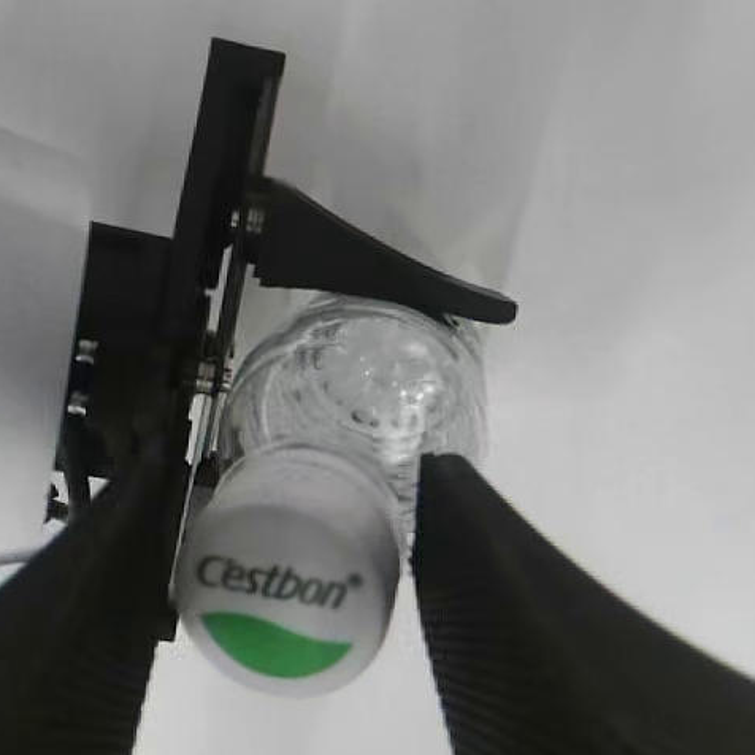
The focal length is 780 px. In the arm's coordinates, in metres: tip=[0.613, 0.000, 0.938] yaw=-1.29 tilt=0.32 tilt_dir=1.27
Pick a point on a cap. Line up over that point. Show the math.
Cap: pixel (286, 595)
Going straight down, the gripper lands at: (293, 514)
Error right in the picture ≈ 0.003 m
Error up in the picture ≈ -0.004 m
Picture right, in the arm's axes = (cos(yaw), sin(yaw)) = (cos(-1.29), sin(-1.29)) = (0.277, -0.961)
Picture up, in the arm's axes = (-sin(yaw), cos(yaw)) = (0.961, 0.277)
Move = error right × picture right + error up × picture up = 0.003 × (0.277, -0.961) + (-0.004) × (0.961, 0.277) = (-0.003, -0.004) m
Target = tip + move = (0.613, 0.000) + (-0.003, -0.004) = (0.610, -0.004) m
Length of the move = √((-0.003)² + (-0.004)²) = 0.005 m
Lined up before moving (within 0.02 m)? 0.005 < 0.02, so yes
